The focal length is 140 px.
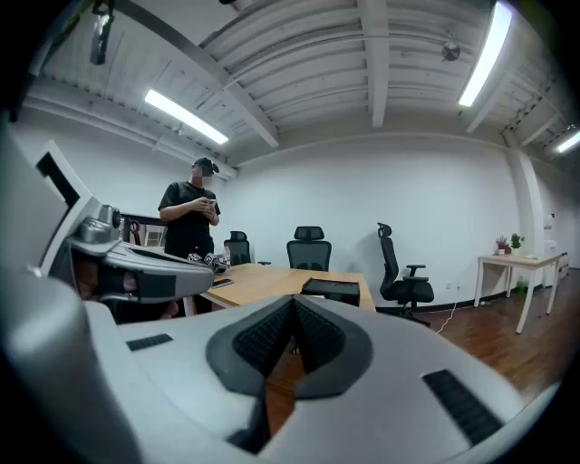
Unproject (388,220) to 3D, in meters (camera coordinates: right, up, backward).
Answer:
(1.286, 0.107, -1.589)

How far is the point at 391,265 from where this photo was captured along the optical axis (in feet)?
4.109

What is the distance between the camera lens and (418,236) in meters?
1.397

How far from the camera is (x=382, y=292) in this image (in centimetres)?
123.7

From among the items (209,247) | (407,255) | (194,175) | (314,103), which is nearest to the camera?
(194,175)

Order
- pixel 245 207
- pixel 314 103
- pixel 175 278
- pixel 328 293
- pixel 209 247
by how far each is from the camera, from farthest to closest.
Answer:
pixel 245 207, pixel 314 103, pixel 209 247, pixel 328 293, pixel 175 278

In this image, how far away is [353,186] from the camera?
1815 mm

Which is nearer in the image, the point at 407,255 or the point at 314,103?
the point at 407,255

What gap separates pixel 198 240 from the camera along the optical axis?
1075mm

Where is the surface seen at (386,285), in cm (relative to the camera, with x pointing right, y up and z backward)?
(101.0, -60.8, -121.7)

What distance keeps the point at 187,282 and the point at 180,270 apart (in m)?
0.012

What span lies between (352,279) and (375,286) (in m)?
1.074

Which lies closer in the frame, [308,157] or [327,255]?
[327,255]

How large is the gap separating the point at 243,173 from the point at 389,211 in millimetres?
2842

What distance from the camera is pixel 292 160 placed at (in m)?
2.287

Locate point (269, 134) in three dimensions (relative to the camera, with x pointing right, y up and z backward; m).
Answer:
(-0.363, 1.580, -2.013)

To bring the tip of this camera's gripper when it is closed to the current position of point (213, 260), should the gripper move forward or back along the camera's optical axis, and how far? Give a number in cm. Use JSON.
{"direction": "forward", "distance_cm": 82.0}

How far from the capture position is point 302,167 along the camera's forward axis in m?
2.193

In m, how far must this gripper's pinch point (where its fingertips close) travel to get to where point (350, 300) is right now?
0.501

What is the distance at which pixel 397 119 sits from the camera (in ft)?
4.722

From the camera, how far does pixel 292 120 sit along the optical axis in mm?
2009

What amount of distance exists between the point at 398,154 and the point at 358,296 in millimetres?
2144

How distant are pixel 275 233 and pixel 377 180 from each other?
1769 millimetres

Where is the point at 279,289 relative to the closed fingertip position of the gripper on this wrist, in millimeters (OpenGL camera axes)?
(-59, -290, -623)

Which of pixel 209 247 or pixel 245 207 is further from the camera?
pixel 245 207

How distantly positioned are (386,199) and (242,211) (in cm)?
254.5

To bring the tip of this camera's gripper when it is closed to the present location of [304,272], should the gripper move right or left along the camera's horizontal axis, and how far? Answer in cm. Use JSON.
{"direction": "right", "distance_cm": 12.6}
